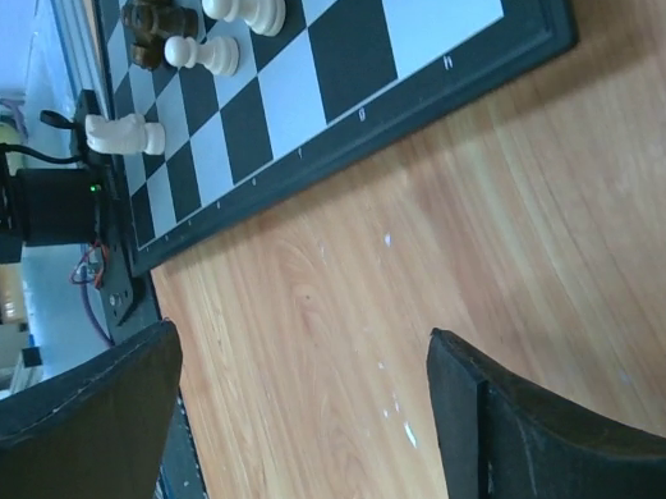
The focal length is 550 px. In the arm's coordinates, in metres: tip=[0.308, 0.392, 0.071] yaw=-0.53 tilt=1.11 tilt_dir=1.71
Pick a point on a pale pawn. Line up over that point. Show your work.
Pale pawn: at (256, 7)
Where the gripper would land: (433, 312)
Offset right in the picture ≈ -0.054 m
Offset up in the picture ≈ 0.105 m
Picture right, in the arm's axes = (cos(yaw), sin(yaw)) = (cos(-0.53), sin(-0.53)) = (0.863, -0.506)
Picture up, in the arm's axes = (-sin(yaw), cos(yaw)) = (0.506, 0.863)
Move = offset right × picture right + offset up × picture up = -0.054 × (0.863, -0.506) + 0.105 × (0.506, 0.863) = (0.007, 0.118) m
Goal = tip + move = (0.308, 0.392) + (0.007, 0.118) = (0.315, 0.510) m
Distance to move = √(0.007² + 0.118²) = 0.118 m
Lined up before the move (within 0.02 m)? 0.118 ≥ 0.02, so no
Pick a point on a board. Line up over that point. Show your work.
Board: at (399, 41)
Where the gripper would land: (433, 312)
Offset right in the picture ≈ 0.007 m (as if seen from straight overhead; perspective puts the point's pixel left of the landing spot)
Offset up in the picture ≈ 0.081 m
Picture right, in the arm's axes = (cos(yaw), sin(yaw)) = (cos(-0.53), sin(-0.53)) = (0.863, -0.506)
Picture up, in the arm's axes = (-sin(yaw), cos(yaw)) = (0.506, 0.863)
Move = offset right × picture right + offset up × picture up = 0.007 × (0.863, -0.506) + 0.081 × (0.506, 0.863) = (0.047, 0.066) m
Goal = tip + move = (0.308, 0.392) + (0.047, 0.066) = (0.355, 0.458) m
Distance to move = √(0.047² + 0.066²) = 0.081 m
Lined up before the move (within 0.02 m)? 0.081 ≥ 0.02, so no
